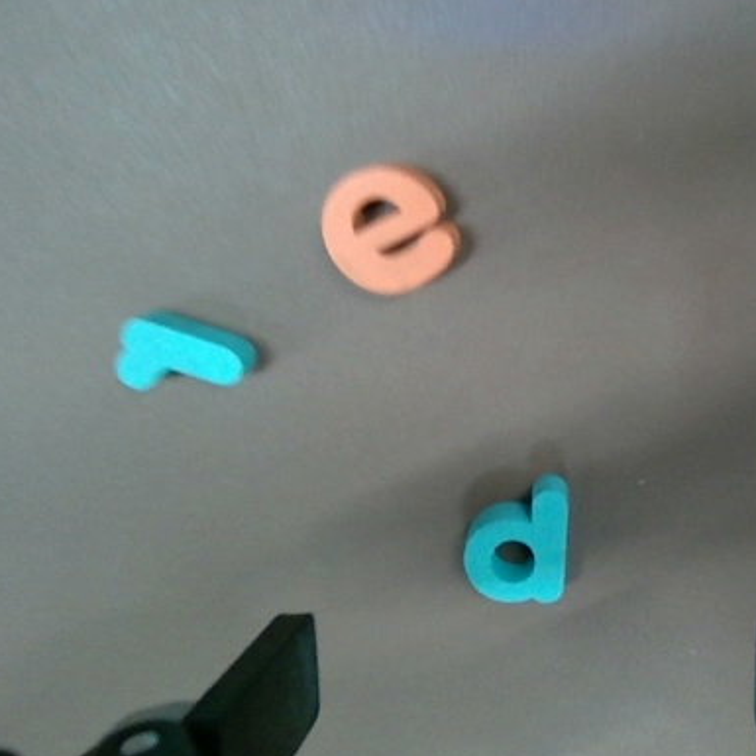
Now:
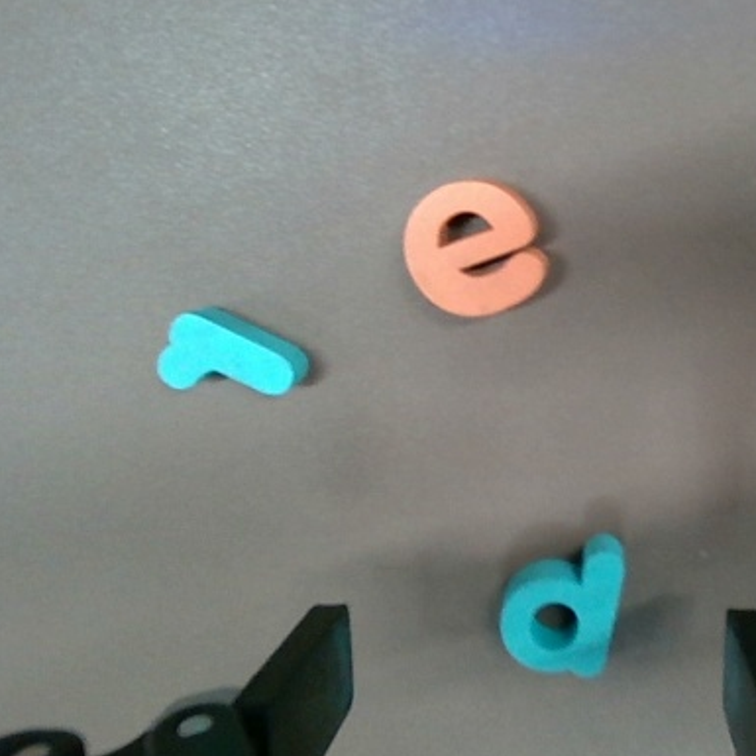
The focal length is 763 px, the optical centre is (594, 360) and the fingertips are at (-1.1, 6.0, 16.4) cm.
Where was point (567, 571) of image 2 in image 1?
[519, 511]
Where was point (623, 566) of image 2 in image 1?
[568, 501]
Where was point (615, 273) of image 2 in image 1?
[525, 235]
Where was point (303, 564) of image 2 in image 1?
[279, 531]
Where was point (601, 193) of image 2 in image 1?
[498, 164]
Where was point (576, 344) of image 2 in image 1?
[496, 306]
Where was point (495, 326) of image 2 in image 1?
[420, 299]
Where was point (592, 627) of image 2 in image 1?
[547, 558]
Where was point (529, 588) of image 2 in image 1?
[486, 529]
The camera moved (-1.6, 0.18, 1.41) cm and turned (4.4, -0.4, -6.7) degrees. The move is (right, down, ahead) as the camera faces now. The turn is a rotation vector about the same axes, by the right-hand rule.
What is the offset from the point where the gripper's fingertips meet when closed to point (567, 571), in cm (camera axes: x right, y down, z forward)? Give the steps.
Match in image 1: (519, 511)
Lens distortion: small
With the camera's turn undone = (519, 511) rotated by (-4.4, 0.4, 6.7) degrees = (502, 563)
Parallax in x = 502 - 567 = -65 px
Pixels from centre = 502 - 594 = -92 px
Depth = (focal length * move right - pixels from centre * move ahead) / parallax = (763 * (-1.6) - (-92) * 1.41) / (-65) = (-1220.8 - (-129.72)) / (-65) = -1091.08 / (-65) = 16.8 cm
Right of the camera = (x - centre x) * depth / focal length = (567 - 594) * 16.8 / 763 = -0.6 cm
Down from the camera = (y - centre y) * depth / focal length = (571 - 360) * 16.8 / 763 = 4.6 cm
From the fingertips = (right, down, depth) - fingertips = (-0.6, 4.6, 16.8) - (-1.1, 6.0, 16.4) = (0.5, -1.4, 0.4) cm
Between the fingers? maybe
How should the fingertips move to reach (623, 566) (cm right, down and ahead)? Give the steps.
Match in image 1: (568, 501)
Lens distortion: small
With the camera's turn undone = (568, 501) rotated by (-4.4, 0.4, 6.7) degrees = (553, 559)
Parallax in x = 553 - 623 = -70 px
Pixels from centre = 553 - 594 = -41 px
Depth = (focal length * move right - pixels from centre * move ahead) / parallax = (763 * (-1.6) - (-41) * 1.41) / (-70) = (-1220.8 - (-57.81)) / (-70) = -1162.99 / (-70) = 16.6 cm
Right of the camera = (x - centre x) * depth / focal length = (623 - 594) * 16.6 / 763 = 0.6 cm
Down from the camera = (y - centre y) * depth / focal length = (566 - 360) * 16.6 / 763 = 4.5 cm
From the fingertips = (right, down, depth) - fingertips = (0.6, 4.5, 16.6) - (-1.1, 6.0, 16.4) = (1.7, -1.5, 0.2) cm
Between the fingers? maybe
